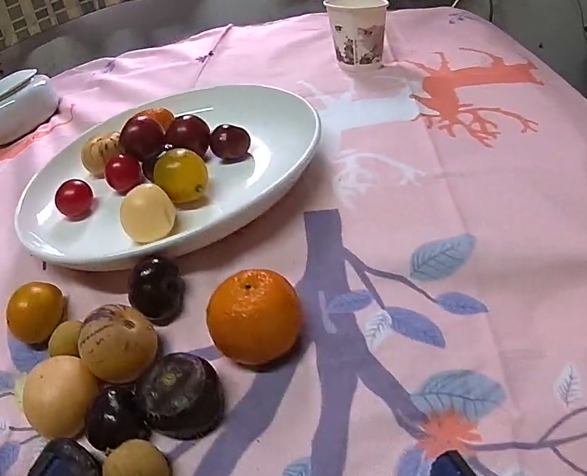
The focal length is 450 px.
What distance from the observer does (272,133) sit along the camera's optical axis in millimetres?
378

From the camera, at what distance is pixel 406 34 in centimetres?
57.9

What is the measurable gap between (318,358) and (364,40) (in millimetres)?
389

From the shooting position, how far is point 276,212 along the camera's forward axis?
0.306 m

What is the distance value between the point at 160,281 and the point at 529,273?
0.206 meters

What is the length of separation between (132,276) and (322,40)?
490 millimetres

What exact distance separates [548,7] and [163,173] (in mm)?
1241

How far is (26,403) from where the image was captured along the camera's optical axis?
18.5 cm

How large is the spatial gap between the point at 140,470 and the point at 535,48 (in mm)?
1370

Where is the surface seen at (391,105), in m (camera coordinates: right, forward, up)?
(0.092, 0.399, 0.126)

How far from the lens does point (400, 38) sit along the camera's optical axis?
0.567 metres

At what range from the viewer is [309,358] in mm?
212

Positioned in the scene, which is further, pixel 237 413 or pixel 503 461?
pixel 237 413

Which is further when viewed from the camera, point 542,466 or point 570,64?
point 570,64

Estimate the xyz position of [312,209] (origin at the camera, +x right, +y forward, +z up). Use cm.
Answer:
(1.3, 30.3, 2.0)

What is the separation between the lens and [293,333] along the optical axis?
205 mm

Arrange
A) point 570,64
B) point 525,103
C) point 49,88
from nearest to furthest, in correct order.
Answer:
point 525,103 → point 49,88 → point 570,64

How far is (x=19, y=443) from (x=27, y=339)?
71mm

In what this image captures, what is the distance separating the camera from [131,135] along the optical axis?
0.351m

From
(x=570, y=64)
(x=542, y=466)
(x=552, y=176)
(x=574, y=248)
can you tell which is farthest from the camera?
(x=570, y=64)

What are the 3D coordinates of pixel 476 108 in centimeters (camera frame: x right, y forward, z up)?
(16.5, 37.1, 12.3)

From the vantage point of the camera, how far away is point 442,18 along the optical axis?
2.051ft
